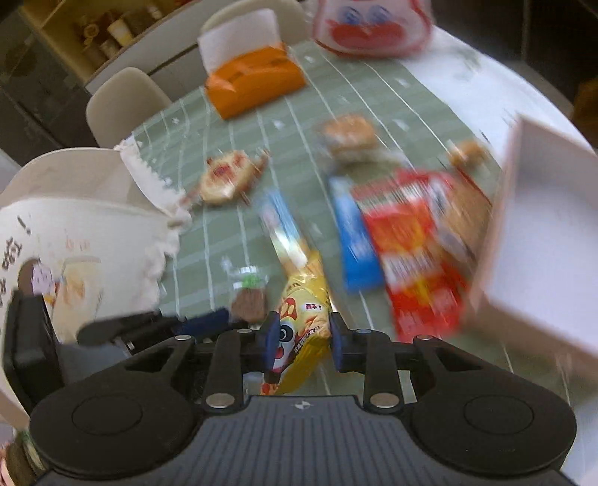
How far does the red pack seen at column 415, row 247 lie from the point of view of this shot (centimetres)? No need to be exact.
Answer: The red pack seen at column 415, row 247 has a depth from the camera of 22 centimetres.
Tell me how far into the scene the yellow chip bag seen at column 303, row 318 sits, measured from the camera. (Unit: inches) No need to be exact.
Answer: The yellow chip bag seen at column 303, row 318 sits 5 inches from the camera.
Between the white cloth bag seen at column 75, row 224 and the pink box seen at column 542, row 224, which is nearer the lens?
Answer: Checking the pink box seen at column 542, row 224 against the white cloth bag seen at column 75, row 224, the one with less depth is the pink box.
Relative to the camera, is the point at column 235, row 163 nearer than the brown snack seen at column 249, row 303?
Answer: no
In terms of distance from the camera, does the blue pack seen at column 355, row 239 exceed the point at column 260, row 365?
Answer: yes
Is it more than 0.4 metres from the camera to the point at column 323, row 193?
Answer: no
